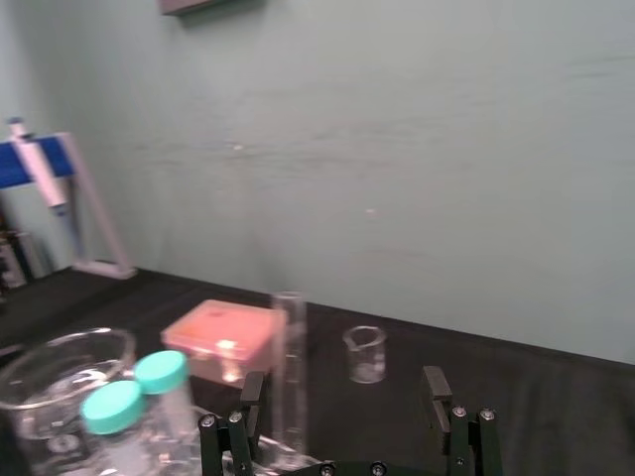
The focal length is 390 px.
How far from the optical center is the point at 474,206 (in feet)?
2.30

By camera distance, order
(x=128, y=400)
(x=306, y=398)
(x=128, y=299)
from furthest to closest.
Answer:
(x=128, y=299)
(x=306, y=398)
(x=128, y=400)

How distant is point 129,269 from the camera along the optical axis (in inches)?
29.65

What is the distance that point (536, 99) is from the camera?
0.60 m

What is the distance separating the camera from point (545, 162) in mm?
622

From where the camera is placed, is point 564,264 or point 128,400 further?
point 564,264

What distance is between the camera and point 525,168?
638 mm

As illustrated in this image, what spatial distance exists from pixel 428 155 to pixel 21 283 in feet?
5.12

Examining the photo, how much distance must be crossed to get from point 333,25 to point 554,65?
0.37 meters

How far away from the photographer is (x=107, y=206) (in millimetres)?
1248

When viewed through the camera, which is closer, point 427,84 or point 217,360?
point 217,360

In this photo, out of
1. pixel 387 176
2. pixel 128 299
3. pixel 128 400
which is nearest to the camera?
pixel 128 400

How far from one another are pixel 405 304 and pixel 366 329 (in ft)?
1.44

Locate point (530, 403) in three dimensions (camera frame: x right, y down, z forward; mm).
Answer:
(200, 152, 371)

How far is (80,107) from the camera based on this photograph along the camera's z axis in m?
1.13

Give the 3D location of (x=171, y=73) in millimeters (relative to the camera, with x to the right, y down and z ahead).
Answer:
(-356, -405, 920)

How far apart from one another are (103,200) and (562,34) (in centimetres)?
126.2

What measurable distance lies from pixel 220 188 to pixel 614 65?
0.80 metres

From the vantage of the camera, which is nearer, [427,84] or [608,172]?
[608,172]

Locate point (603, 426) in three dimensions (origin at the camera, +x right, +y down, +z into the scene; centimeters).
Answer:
(24.7, 16.0, 33.9)

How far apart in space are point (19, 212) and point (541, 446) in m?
1.90

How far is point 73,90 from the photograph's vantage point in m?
1.11

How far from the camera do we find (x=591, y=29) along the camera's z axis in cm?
53.7
